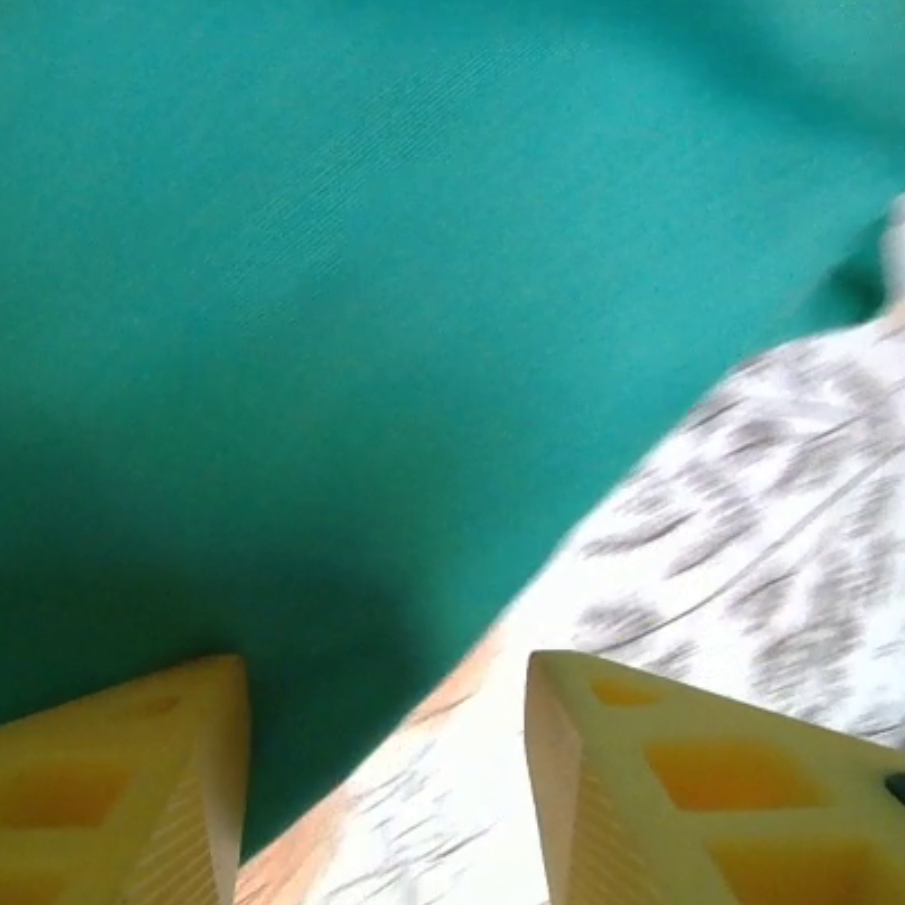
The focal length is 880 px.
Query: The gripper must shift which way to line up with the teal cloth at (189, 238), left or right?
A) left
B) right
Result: A
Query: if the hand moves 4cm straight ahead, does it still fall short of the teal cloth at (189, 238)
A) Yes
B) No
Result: B
